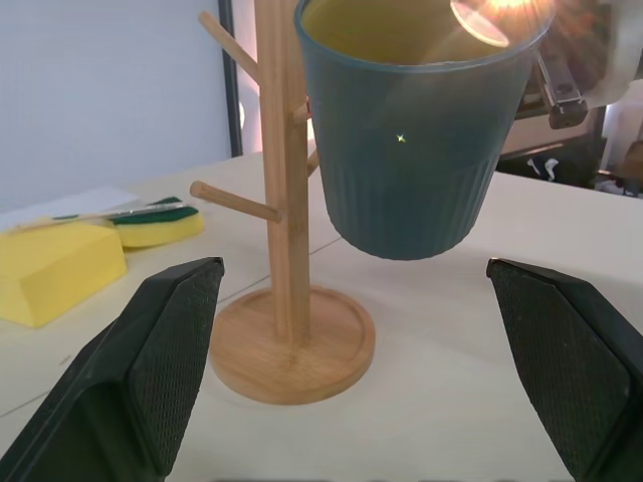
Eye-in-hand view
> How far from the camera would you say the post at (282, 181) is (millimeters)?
238
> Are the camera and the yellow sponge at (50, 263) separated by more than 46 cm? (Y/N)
N.
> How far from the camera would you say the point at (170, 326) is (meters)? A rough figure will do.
0.07
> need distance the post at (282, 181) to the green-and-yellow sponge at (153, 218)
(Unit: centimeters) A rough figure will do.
27
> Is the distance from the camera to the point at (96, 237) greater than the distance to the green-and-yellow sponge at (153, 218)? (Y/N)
N.
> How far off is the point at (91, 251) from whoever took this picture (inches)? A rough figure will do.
14
